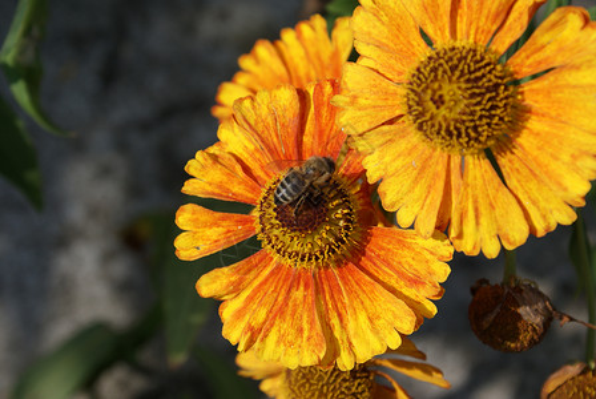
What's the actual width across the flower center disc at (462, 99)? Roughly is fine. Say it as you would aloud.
Twenty-two millimetres
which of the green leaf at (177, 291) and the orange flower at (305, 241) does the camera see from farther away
The green leaf
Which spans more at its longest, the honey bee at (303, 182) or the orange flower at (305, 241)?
The orange flower
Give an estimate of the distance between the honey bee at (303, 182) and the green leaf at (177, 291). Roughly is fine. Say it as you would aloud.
Eighty millimetres
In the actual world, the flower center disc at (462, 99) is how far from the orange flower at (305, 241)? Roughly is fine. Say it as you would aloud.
Forty-two millimetres
